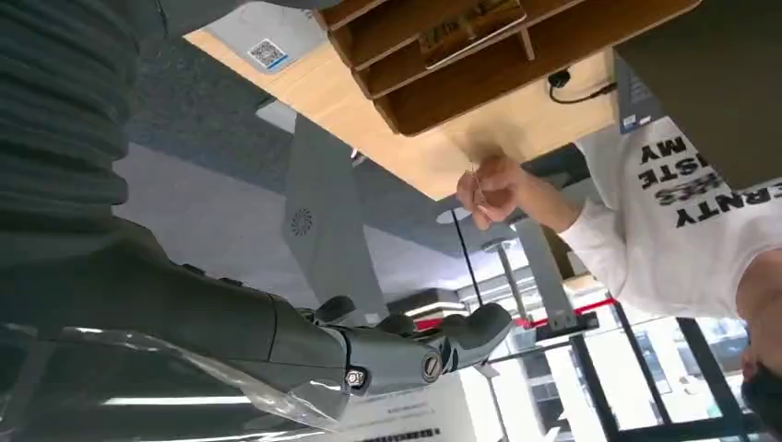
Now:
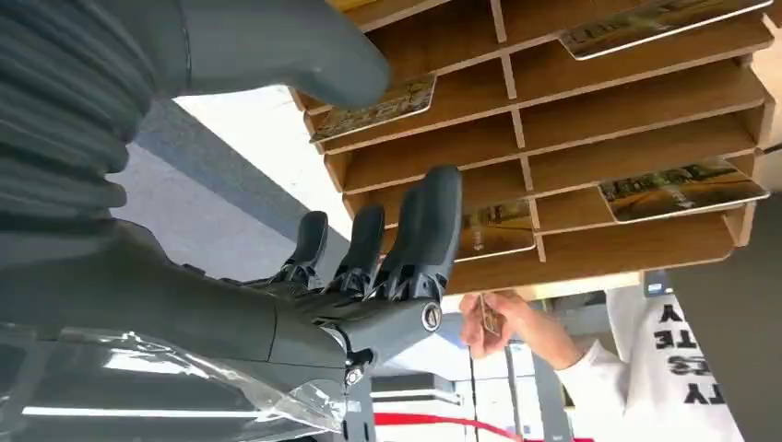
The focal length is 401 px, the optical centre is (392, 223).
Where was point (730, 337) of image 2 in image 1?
[707, 112]
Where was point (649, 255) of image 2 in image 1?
[629, 22]
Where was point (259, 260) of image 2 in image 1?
[243, 217]
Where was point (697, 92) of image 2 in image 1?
out of view
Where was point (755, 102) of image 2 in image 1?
out of view
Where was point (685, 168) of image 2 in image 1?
out of view
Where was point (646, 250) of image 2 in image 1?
[626, 19]
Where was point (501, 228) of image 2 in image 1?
[489, 16]
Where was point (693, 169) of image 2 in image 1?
out of view
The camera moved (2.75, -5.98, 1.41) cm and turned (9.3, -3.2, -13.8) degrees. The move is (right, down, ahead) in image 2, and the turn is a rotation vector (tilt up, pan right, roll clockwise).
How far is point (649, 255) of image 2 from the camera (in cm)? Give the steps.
Match in image 1: (629, 22)
Lens distortion: small
With the camera's turn undone = (629, 22) rotated by (-9.3, 3.2, 13.8) degrees = (679, 154)
Parallax in y = 154 - 255 = -101 px
Pixels from centre = 154 - 223 = -69 px
Depth = (focal length × move down - pixels from centre × move ahead) / parallax = (401 × (-5.98) - (-69) × 1.41) / (-101) = (-2397.98 - (-97.29)) / (-101) = -2300.69 / (-101) = 22.8 cm
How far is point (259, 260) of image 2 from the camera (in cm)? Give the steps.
Match in image 1: (243, 217)
Lens distortion: small
With the camera's turn undone = (243, 217) rotated by (-9.3, 3.2, 13.8) degrees = (265, 249)
Parallax in y = 249 - 260 = -11 px
Pixels from centre = 249 - 223 = 26 px
Depth = (focal length × move down - pixels from centre × move ahead) / parallax = (401 × (-5.98) - 26 × 1.41) / (-11) = (-2397.98 - 36.66) / (-11) = -2434.64 / (-11) = 221.3 cm
